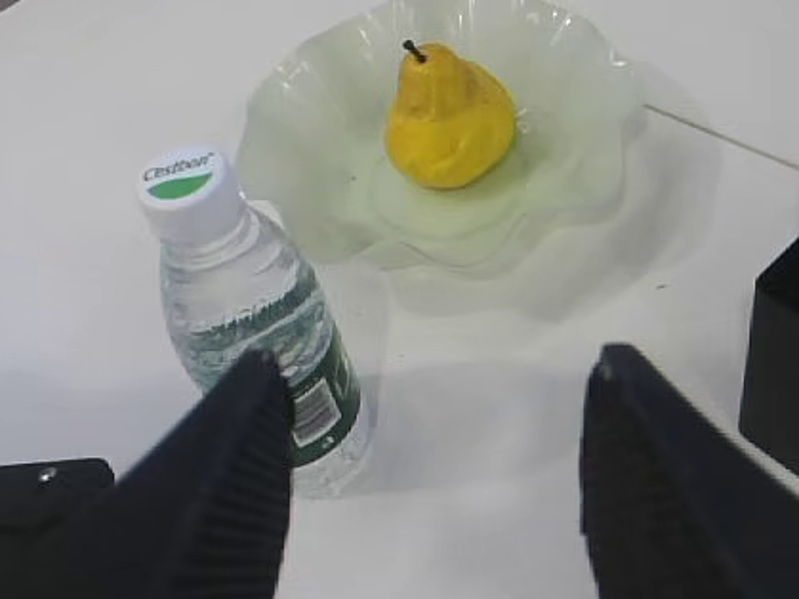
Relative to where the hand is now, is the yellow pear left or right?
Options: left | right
right
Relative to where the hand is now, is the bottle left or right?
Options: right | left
left
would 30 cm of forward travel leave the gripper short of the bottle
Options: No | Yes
No
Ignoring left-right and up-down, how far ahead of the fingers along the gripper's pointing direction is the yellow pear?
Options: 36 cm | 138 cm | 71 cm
36 cm
